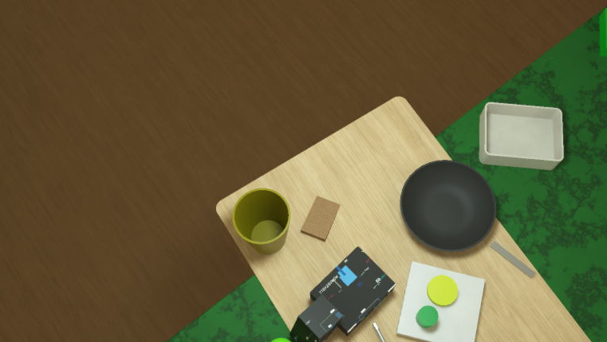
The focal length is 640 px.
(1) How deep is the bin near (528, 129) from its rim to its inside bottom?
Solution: 36 mm
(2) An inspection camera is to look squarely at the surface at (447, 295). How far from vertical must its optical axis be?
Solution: 0°
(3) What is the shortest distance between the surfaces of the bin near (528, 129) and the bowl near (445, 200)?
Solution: 35 mm
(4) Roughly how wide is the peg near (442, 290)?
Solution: 45 mm
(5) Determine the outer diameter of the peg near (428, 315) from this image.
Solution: 29 mm
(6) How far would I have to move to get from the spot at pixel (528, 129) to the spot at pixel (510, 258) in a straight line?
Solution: 227 mm
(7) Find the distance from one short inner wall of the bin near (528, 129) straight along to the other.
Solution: 120 mm
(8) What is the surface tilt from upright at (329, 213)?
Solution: 77°
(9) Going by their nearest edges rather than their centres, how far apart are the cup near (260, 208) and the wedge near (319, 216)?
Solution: 22 mm
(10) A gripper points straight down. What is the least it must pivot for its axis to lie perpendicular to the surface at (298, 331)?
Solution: 75°
